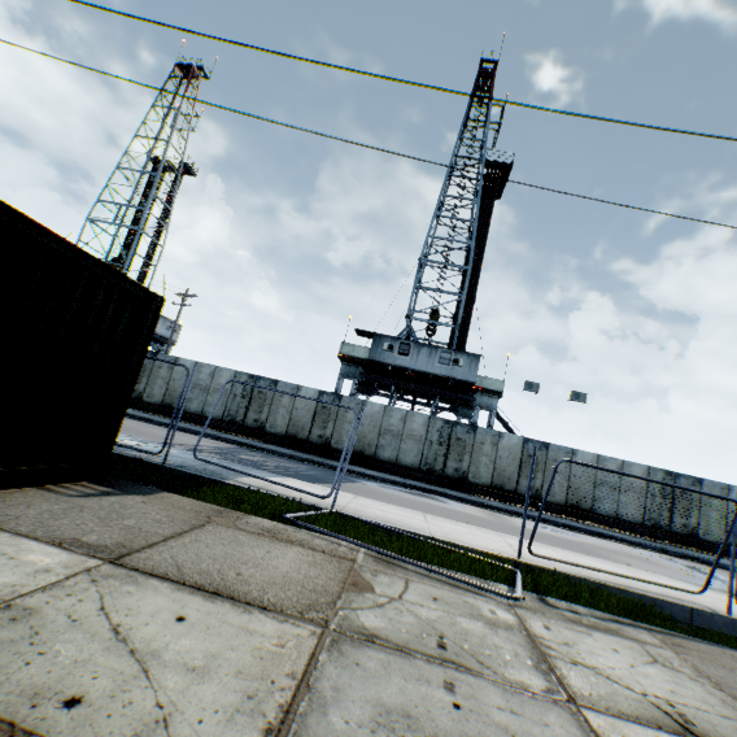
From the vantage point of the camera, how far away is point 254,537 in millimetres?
5440

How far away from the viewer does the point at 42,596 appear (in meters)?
2.97

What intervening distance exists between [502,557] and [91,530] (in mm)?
6825

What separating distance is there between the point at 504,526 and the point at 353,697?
1246 centimetres

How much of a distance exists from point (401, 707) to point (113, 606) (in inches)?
83.1

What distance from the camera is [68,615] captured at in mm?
2812

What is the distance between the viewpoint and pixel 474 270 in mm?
32361

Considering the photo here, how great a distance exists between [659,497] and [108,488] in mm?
23367

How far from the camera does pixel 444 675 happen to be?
3.18 m

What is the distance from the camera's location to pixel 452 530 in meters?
9.51

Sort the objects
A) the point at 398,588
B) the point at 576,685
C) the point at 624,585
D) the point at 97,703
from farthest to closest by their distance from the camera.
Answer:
the point at 624,585, the point at 398,588, the point at 576,685, the point at 97,703

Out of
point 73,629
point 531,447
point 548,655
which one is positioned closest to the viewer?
point 73,629

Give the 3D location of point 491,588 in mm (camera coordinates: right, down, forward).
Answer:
(1576, 2824, 5367)

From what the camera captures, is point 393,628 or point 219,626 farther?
point 393,628

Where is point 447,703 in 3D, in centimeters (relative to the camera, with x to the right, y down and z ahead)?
(53, 224, 283)

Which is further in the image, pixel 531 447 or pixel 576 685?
pixel 531 447

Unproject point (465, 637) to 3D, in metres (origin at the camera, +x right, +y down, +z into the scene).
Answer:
(0.91, 2.52, 3.93)

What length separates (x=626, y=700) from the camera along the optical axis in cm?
346

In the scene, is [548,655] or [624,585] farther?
[624,585]

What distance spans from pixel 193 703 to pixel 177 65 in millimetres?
57695

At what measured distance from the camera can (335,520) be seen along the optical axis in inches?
281

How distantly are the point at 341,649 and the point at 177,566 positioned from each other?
1.80 meters

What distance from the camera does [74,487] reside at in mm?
5773
